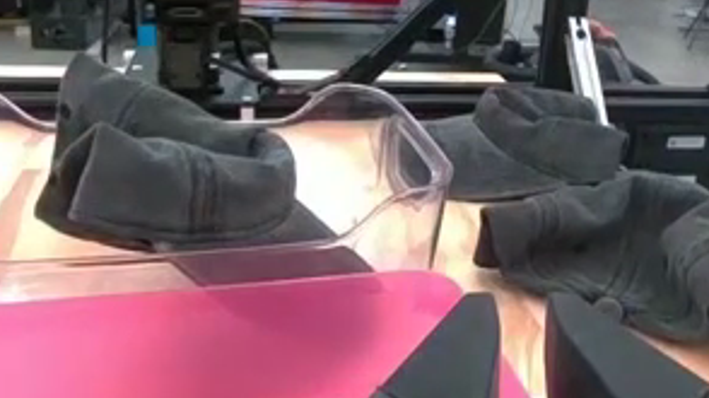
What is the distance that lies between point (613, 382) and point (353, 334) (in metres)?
0.275

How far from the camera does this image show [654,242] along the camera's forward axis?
0.460 meters

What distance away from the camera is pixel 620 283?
45.6 cm

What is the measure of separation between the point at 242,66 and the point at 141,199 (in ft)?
1.422

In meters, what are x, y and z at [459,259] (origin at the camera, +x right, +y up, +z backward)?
(0.071, -0.040, -0.515)

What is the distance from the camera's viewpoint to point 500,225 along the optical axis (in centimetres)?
47.4

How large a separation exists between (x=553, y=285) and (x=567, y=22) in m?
0.385

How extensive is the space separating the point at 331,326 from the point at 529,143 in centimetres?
33.3

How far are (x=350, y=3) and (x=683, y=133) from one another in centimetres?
323.9

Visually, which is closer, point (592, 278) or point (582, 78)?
point (592, 278)

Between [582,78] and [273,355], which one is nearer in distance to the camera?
[273,355]

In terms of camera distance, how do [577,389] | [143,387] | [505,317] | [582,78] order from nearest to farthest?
[577,389] < [143,387] < [505,317] < [582,78]

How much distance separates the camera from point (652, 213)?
47.0 cm

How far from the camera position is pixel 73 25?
2178mm

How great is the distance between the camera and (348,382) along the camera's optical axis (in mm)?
357

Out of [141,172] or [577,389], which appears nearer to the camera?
[577,389]

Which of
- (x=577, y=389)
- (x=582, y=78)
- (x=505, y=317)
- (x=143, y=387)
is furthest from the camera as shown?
(x=582, y=78)

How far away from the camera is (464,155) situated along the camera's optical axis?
0.626 m

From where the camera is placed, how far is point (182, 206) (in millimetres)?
366

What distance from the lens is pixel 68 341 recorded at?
312 millimetres

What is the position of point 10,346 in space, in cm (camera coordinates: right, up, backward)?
(-12.8, -5.5, -31.1)

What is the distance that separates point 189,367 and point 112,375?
0.029 meters

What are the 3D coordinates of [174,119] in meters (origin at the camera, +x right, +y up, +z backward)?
(-0.089, 0.040, -0.410)
